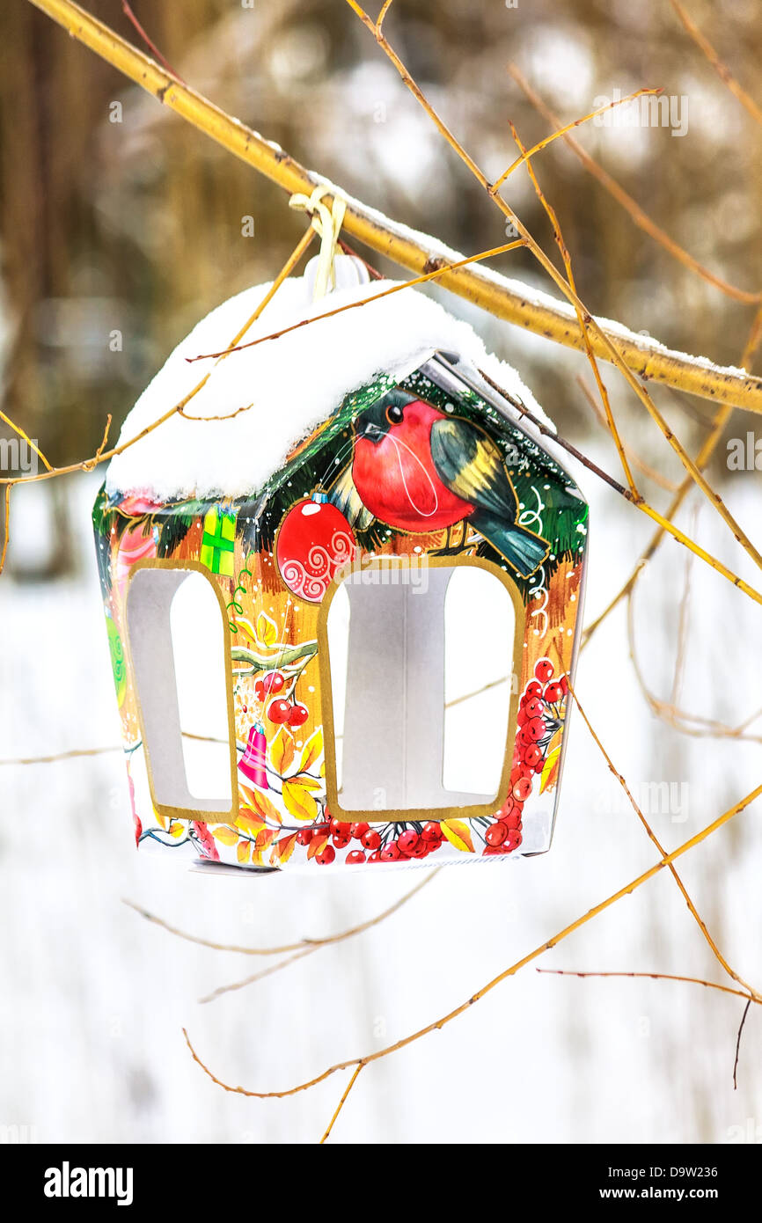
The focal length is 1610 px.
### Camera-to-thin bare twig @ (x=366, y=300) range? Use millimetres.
610

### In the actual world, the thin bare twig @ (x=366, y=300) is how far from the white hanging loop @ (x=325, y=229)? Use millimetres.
78

